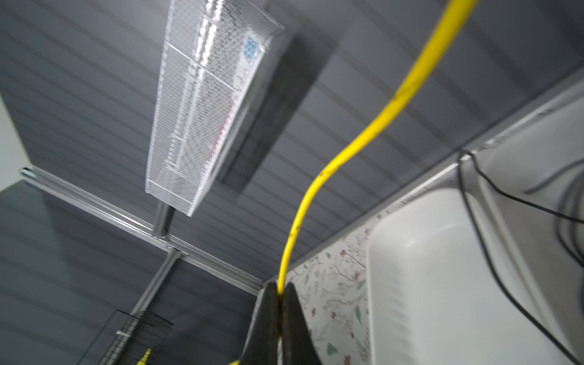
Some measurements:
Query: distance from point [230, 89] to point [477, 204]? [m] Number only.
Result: 0.34
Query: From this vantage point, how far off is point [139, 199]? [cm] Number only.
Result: 71
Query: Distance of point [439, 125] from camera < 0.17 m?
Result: no
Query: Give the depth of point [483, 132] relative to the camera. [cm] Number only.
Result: 35
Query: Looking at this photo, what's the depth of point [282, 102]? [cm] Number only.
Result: 39
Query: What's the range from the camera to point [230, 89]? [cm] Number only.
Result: 30
